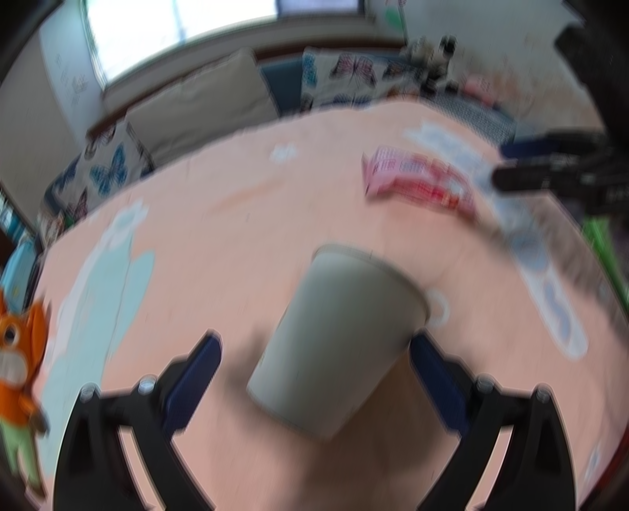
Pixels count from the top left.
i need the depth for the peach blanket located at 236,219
about 232 millimeters
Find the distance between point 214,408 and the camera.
about 135 millimeters
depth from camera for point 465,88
about 738 millimeters
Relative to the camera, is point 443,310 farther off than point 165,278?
nope
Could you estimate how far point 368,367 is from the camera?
about 97 millimeters
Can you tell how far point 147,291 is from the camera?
about 197 millimeters
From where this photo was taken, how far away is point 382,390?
about 132 millimeters
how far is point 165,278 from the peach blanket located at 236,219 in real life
about 92 millimeters
